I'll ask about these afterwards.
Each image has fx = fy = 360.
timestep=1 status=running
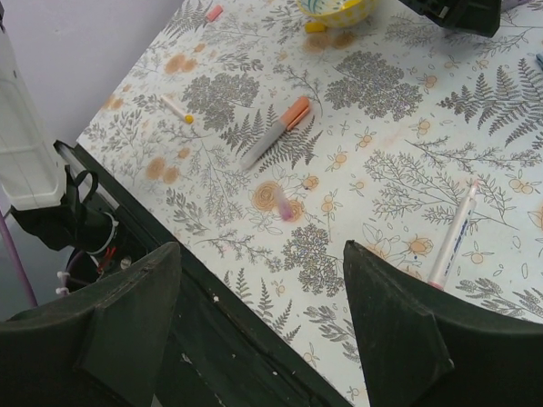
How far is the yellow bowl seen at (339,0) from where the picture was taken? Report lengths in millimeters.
Maybe 499 millimetres.
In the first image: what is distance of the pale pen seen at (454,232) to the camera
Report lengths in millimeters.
320 millimetres.
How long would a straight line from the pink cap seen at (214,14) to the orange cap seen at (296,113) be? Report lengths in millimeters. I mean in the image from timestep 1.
I get 341 millimetres.
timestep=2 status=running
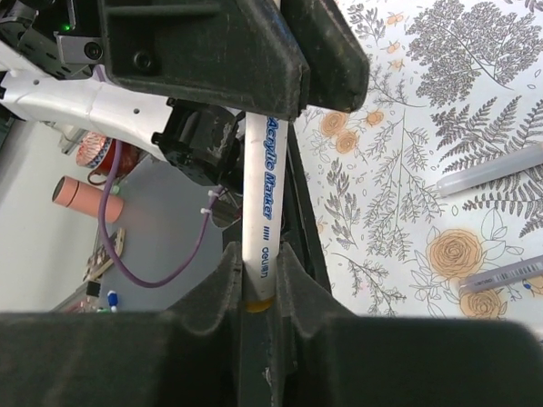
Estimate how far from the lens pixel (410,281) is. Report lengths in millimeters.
Around 292 millimetres.
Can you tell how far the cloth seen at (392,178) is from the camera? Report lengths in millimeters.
About 343 millimetres.
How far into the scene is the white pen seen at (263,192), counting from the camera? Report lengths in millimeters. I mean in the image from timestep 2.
It's 118 millimetres away.
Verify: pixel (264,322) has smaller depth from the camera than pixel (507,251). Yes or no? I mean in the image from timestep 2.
No.
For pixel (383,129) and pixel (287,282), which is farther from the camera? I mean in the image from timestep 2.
Pixel (383,129) is further away.
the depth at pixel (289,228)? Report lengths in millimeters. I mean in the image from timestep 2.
415 millimetres or so.
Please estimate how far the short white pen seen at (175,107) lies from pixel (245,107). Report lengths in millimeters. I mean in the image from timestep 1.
I get 138 millimetres.
